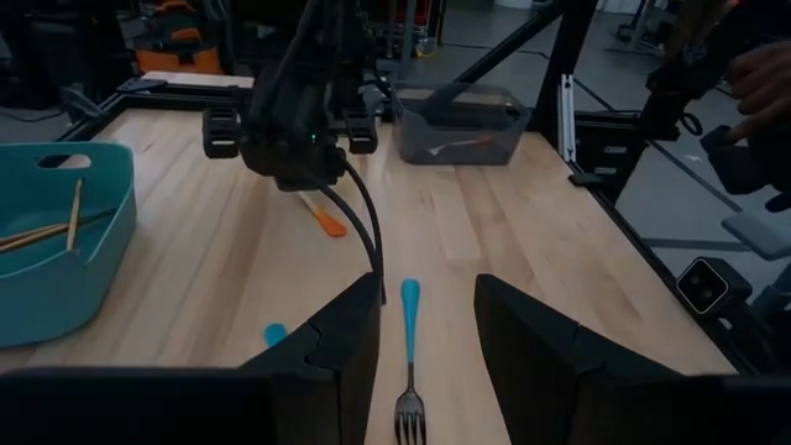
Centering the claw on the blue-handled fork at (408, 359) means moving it 0.2 centimetres to the left and 16.0 centimetres down.
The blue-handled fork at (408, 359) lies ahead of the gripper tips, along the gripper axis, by 17.6 centimetres.
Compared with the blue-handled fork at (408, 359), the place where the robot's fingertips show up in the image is higher.
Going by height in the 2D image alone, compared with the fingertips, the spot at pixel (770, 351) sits lower.
